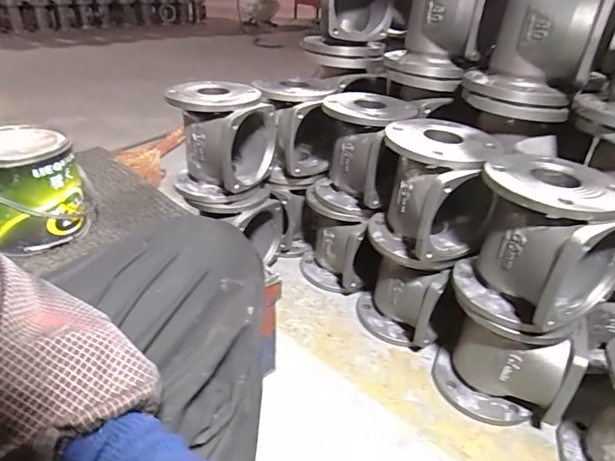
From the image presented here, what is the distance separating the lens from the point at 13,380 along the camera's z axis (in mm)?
222

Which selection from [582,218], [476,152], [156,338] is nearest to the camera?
[156,338]

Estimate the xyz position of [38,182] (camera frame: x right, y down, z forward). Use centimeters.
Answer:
(-39.9, -7.2, 67.1)

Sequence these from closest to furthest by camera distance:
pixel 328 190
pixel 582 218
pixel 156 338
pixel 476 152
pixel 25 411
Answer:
1. pixel 25 411
2. pixel 156 338
3. pixel 582 218
4. pixel 476 152
5. pixel 328 190

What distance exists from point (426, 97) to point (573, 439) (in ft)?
2.081

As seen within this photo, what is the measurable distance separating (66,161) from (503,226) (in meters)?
0.664

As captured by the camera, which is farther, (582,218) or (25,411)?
(582,218)

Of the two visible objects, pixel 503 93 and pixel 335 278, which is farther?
pixel 335 278

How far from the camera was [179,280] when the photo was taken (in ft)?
1.058

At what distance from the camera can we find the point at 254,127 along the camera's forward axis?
0.915m

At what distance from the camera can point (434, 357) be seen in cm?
83.8

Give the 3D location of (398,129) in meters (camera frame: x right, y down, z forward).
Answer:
(0.147, -0.163, 0.732)

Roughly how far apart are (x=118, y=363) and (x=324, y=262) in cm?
76.8

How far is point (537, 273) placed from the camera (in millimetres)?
580

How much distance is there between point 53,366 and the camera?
0.769 feet

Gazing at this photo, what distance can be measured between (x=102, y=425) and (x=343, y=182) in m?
0.717

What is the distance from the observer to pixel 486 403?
2.426 feet

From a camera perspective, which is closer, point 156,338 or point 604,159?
point 156,338

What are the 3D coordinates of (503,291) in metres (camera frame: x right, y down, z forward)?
(0.279, 0.087, 0.643)

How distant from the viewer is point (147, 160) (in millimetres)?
1479

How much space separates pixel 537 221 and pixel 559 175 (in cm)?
9.1

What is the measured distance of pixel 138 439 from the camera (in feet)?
0.740

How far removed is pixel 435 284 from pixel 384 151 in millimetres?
249
